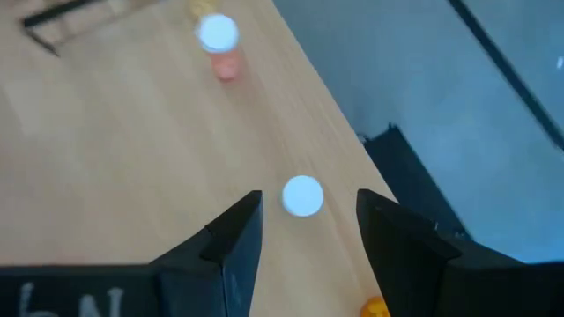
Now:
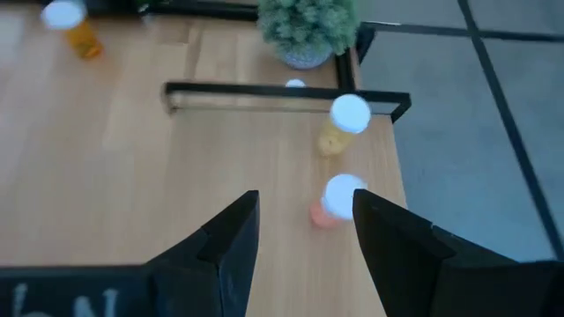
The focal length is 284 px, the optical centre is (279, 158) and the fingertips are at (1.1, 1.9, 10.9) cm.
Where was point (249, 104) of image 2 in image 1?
[121, 8]
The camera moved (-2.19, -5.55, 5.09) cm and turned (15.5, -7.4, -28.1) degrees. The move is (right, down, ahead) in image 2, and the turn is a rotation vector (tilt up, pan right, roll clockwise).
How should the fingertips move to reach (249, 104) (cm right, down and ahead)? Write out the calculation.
Match in image 1: (121, 8)
Lens distortion: small
Without the rotation = (121, 8) rotated by (-15.5, 7.4, 28.1) degrees = (237, 59)
Parallax in y = 59 - 104 = -45 px
Pixels from centre = 59 - 158 = -99 px
Depth = (focal length * move down - pixels from centre * move ahead) / parallax = (284 * (-5.55) - (-99) * 5.09) / (-45) = (-1576.2 - (-503.91)) / (-45) = -1072.29 / (-45) = 23.8 cm
Right of the camera = (x - centre x) * depth / focal length = (249 - 279) * 23.8 / 284 = -2.5 cm
Down from the camera = (y - centre y) * depth / focal length = (104 - 158) * 23.8 / 284 = -4.5 cm
Offset = (right, down, depth) - fingertips = (-2.5, -4.5, 23.8) - (1.1, 1.9, 10.9) = (-3.6, -6.4, 12.9) cm
Would closing now pinch that exact spot? no
